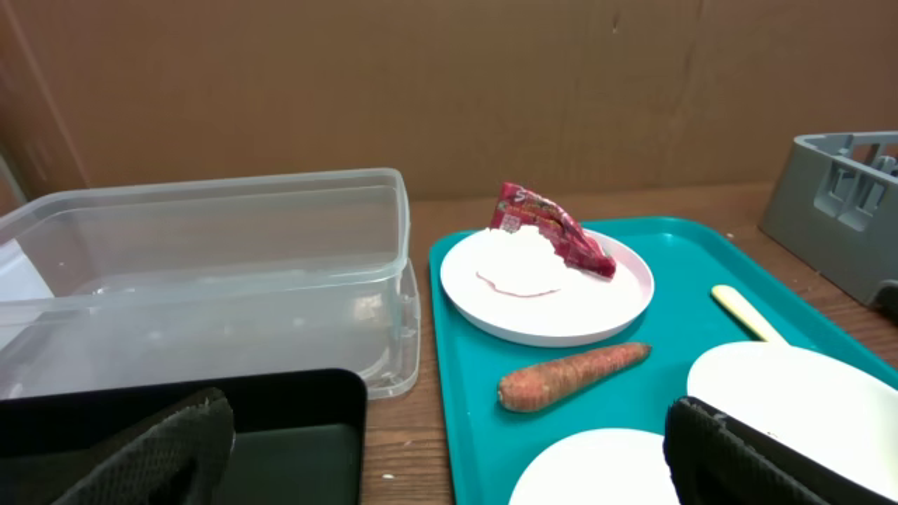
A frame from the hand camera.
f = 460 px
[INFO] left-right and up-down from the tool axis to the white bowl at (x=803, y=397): right by 8.3 inches / down by 4.9 inches
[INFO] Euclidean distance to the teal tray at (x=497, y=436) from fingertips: 8.1 inches
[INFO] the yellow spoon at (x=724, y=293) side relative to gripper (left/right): right
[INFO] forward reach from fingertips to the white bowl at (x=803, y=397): 5.3 inches
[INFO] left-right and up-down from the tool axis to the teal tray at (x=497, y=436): right by 1.2 inches / down by 6.1 inches
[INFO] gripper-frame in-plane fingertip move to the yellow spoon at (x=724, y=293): right by 9.2 inches / down by 5.0 inches
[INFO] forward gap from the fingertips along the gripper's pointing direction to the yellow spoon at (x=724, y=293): 10.2 inches
